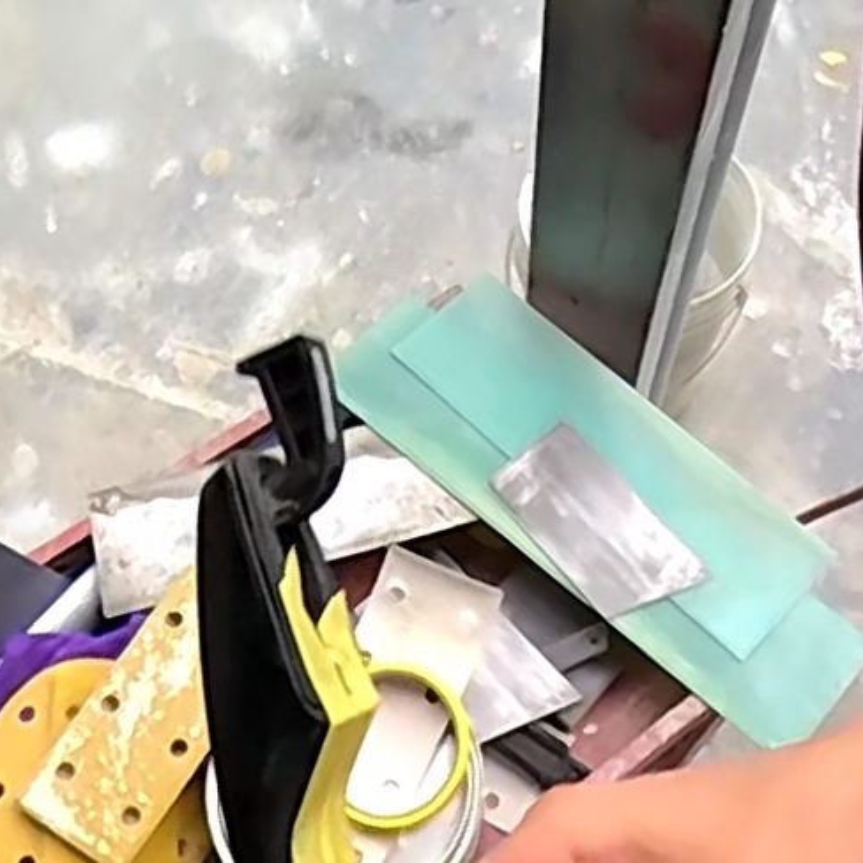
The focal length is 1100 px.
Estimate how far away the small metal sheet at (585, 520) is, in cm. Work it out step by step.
Opposite edges: (528, 447), (666, 597)
Physical size ≈ 13.4 cm
Size in the image = √((666 − 528)² + (597 − 447)²) = 204 px
Depth = focal length × physical size / size in the image = 1100 × 13.4 / 204 = 72.3 cm
